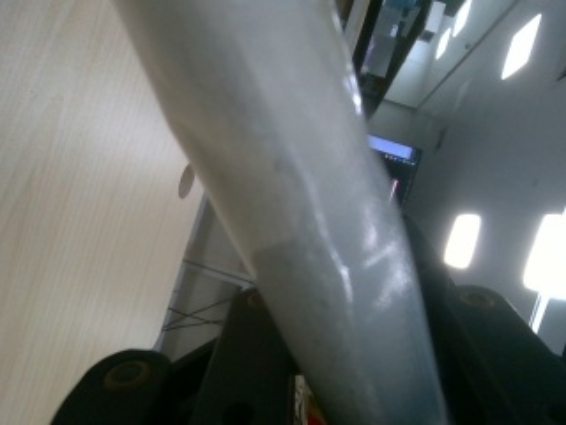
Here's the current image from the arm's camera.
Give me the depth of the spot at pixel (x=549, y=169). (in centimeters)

approx. 251.3 centimeters

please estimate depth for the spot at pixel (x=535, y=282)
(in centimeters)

approx. 244.8 centimeters

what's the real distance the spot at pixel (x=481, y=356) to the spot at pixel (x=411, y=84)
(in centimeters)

approx. 425.9 centimeters

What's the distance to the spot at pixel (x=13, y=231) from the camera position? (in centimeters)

approx. 24.1 centimeters

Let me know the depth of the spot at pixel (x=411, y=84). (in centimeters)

approx. 388.3 centimeters

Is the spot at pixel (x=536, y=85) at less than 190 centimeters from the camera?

no

